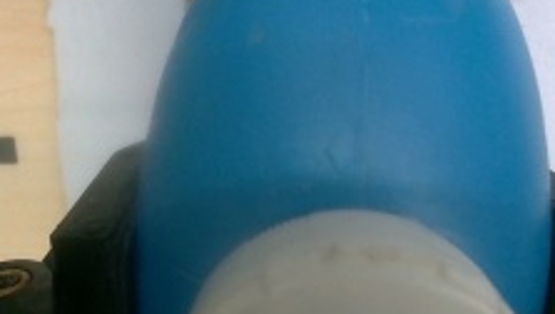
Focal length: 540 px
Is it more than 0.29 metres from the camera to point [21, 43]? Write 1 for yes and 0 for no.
1

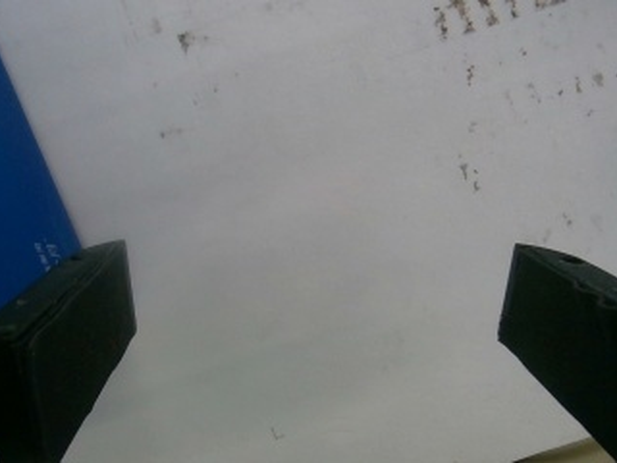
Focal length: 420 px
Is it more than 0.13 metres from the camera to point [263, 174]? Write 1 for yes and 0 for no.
1

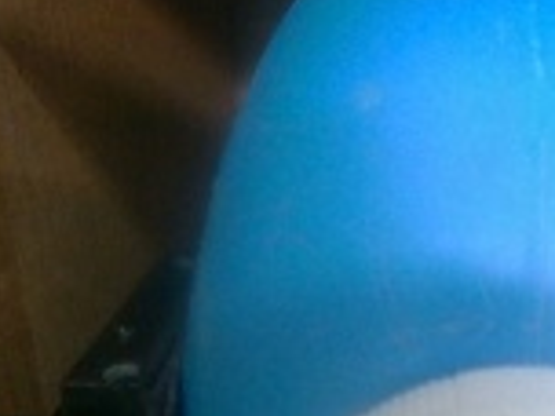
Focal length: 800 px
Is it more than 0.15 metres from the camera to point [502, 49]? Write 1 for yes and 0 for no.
0

